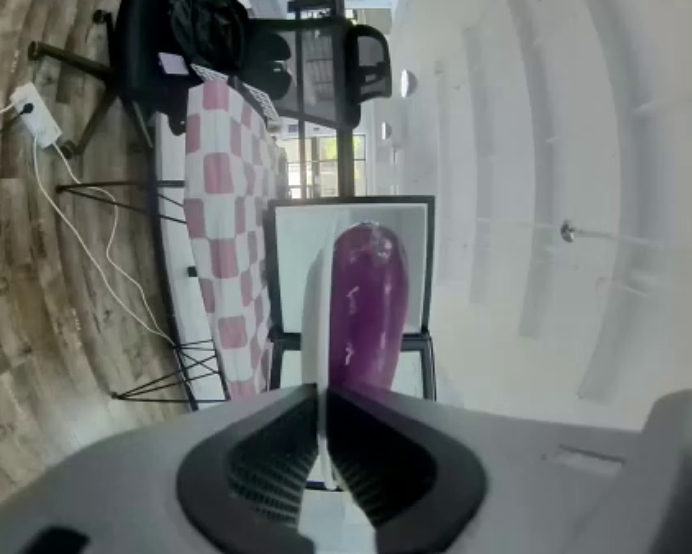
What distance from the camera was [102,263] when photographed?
2.576 ft

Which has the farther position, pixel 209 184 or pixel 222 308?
pixel 222 308

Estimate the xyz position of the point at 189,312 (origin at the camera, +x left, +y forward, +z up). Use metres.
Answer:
(0.962, 1.340, -0.228)

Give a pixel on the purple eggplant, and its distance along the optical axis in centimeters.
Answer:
(368,302), 11.8 centimeters

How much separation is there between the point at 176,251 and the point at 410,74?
546.9 cm

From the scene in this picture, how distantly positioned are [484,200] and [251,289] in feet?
15.506

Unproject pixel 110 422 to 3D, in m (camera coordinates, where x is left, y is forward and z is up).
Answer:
(1.080, 0.763, -0.712)

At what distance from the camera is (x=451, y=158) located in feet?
15.632

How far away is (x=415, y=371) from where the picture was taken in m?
0.690

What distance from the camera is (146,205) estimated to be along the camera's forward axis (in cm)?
101.3

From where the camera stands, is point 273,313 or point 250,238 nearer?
point 250,238

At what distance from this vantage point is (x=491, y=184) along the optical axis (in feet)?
12.998

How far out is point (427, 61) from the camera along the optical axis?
410.3 cm

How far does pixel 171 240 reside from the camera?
3.870ft

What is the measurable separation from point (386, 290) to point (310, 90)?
1068 mm

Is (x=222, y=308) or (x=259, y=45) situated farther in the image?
(x=259, y=45)

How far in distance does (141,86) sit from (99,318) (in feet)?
3.153

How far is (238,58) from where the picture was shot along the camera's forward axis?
70.3cm
